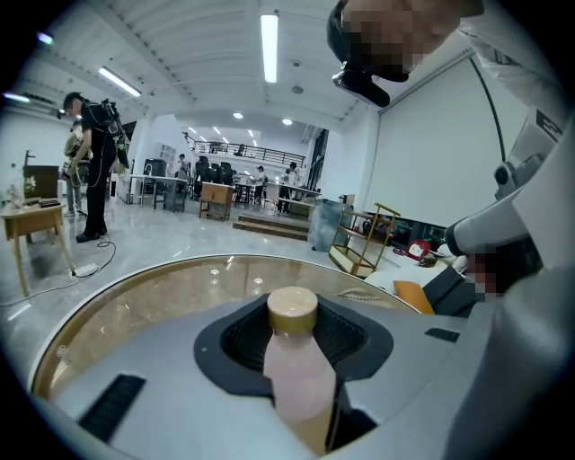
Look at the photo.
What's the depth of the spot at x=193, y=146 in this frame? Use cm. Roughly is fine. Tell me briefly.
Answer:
Measured from the camera, the spot at x=193, y=146 is 424 cm away.
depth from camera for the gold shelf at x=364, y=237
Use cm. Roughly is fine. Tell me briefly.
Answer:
From where the picture was taken, the gold shelf at x=364, y=237 is about 121 cm away.
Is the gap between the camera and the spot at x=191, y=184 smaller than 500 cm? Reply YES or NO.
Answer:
YES
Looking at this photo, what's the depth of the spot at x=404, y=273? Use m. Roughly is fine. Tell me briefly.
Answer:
The camera sees the spot at x=404, y=273 at a depth of 0.69 m.
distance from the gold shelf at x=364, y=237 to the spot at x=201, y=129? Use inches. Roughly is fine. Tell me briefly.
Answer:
The Euclidean distance from the gold shelf at x=364, y=237 to the spot at x=201, y=129 measures 247 in.
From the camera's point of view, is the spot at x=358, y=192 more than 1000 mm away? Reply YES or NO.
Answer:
YES
